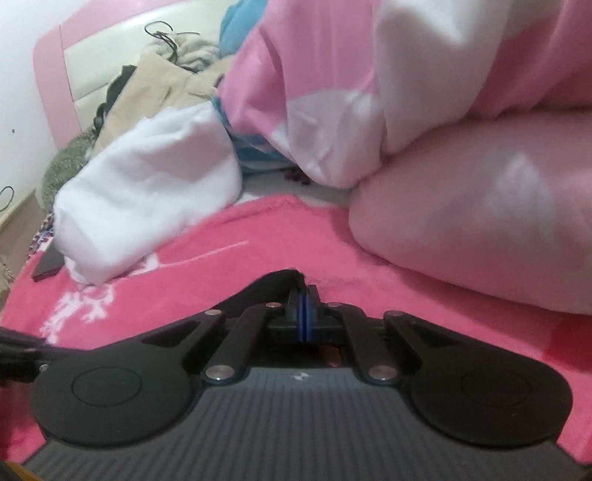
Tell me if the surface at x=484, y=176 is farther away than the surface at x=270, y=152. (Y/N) N.
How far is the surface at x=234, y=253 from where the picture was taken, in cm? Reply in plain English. The surface at x=234, y=253 has a depth from the camera of 22.2 centimeters.
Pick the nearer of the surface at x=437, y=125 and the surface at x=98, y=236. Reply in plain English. Out of the surface at x=437, y=125 and the surface at x=98, y=236, closest to the camera is the surface at x=437, y=125.
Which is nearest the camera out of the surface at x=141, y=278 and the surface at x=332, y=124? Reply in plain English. Comparing the surface at x=141, y=278 and the surface at x=332, y=124, the smaller distance from the camera belongs to the surface at x=332, y=124.
